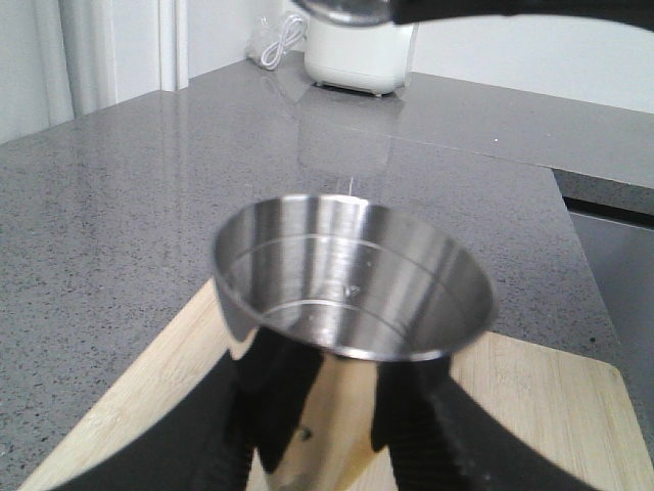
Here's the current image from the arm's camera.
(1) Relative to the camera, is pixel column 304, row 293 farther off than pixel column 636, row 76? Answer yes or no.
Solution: no
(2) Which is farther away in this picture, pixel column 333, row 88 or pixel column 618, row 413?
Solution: pixel column 333, row 88
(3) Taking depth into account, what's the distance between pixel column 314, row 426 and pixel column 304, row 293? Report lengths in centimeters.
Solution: 3.3 cm
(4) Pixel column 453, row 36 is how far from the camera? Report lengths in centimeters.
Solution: 122.1 cm
